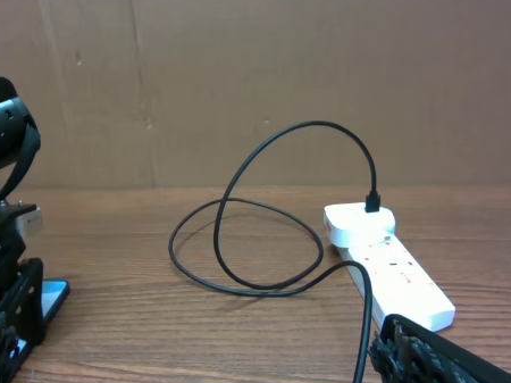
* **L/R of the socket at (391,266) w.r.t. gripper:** right
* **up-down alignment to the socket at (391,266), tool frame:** 144 mm down
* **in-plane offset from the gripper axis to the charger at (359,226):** 166 mm right, 120 mm down
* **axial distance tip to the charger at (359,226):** 271 mm
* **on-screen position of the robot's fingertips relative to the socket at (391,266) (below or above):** below
